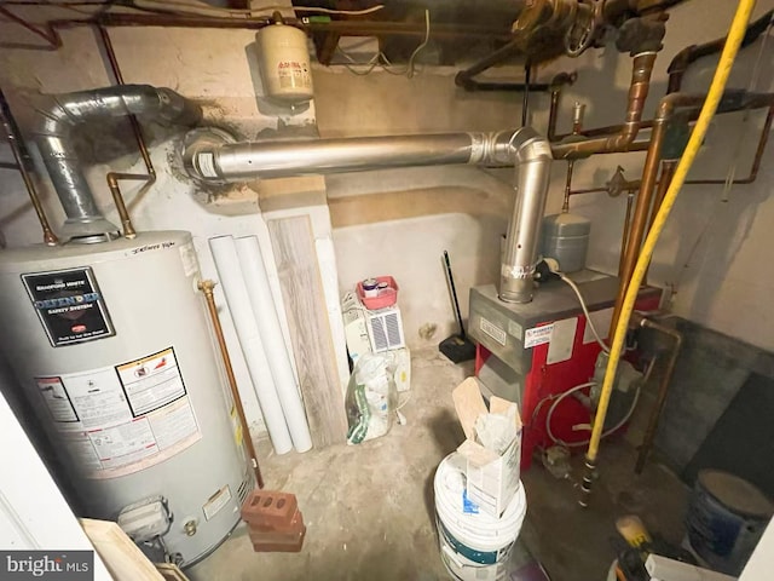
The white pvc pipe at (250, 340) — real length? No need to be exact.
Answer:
about 987 mm
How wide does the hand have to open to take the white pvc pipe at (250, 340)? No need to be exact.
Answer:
about 88 mm
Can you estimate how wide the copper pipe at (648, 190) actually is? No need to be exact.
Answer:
about 38 mm
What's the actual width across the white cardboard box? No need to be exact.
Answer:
about 172 mm
